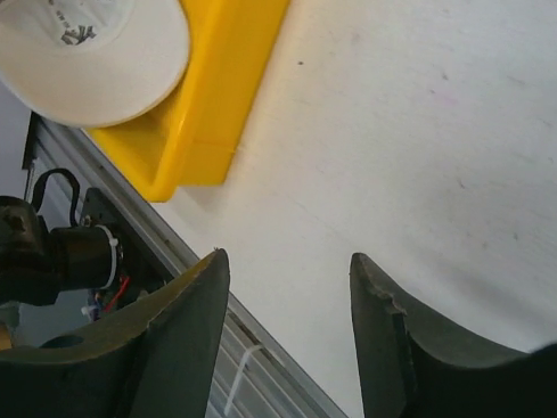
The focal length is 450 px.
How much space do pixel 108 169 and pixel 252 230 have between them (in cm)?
27.1

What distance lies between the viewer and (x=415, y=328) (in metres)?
0.08

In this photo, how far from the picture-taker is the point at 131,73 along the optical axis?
401 millimetres

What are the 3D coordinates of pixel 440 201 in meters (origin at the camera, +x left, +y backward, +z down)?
(-0.084, -0.228, -0.004)

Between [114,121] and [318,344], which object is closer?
[318,344]

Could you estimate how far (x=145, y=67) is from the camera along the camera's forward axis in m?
0.40

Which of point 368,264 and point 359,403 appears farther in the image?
point 359,403

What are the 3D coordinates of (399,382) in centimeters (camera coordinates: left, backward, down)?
(-2.1, -7.6, 3.0)

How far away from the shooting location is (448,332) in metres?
0.08

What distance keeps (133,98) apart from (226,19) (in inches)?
6.08

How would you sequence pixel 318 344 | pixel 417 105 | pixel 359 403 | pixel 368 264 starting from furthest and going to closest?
1. pixel 318 344
2. pixel 359 403
3. pixel 417 105
4. pixel 368 264

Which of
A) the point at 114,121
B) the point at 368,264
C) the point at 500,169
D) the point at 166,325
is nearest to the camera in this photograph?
the point at 166,325

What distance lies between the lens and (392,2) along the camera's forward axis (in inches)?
9.87

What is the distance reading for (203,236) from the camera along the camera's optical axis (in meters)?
0.38

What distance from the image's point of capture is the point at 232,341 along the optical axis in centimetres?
35.0

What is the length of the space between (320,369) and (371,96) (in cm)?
17.3

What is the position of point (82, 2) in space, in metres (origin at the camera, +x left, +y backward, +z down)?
(0.200, -0.467, -0.211)

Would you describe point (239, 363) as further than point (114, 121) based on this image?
No

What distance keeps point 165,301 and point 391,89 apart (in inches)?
7.68

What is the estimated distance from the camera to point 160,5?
15.79 inches

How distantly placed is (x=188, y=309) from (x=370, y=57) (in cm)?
20.9

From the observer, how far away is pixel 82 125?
1.212 ft

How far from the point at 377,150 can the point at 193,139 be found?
0.12m
